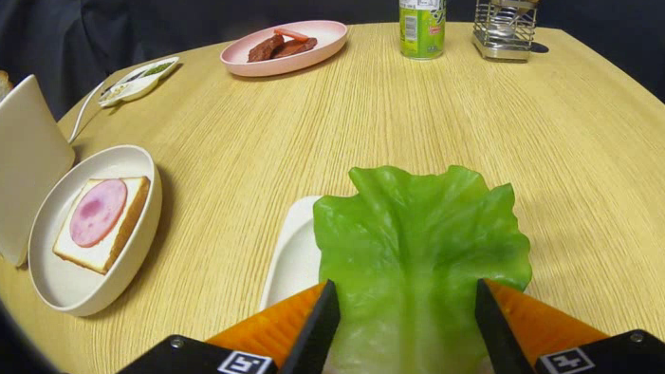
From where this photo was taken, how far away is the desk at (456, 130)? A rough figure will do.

approximately 26 cm

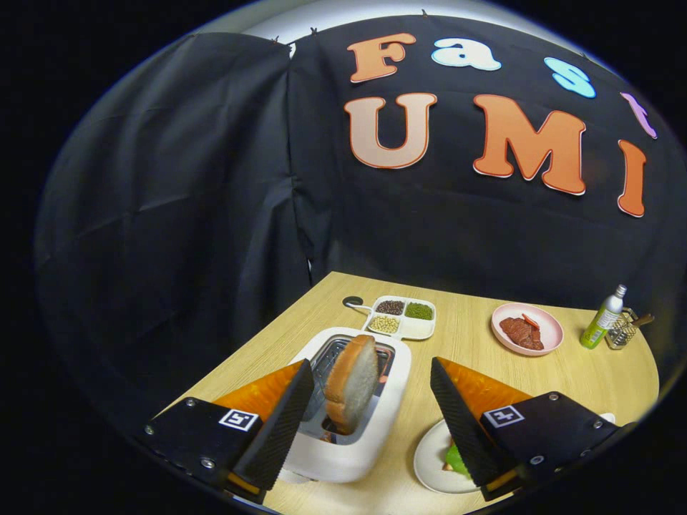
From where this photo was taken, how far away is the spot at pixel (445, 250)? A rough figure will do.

approximately 73 cm

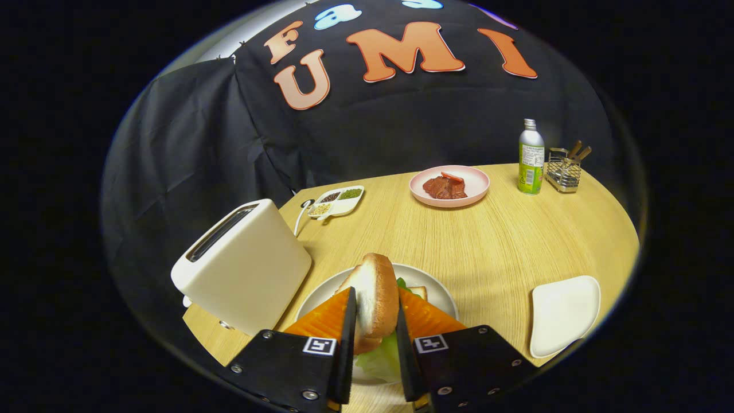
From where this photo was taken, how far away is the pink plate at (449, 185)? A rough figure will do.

approximately 41 cm

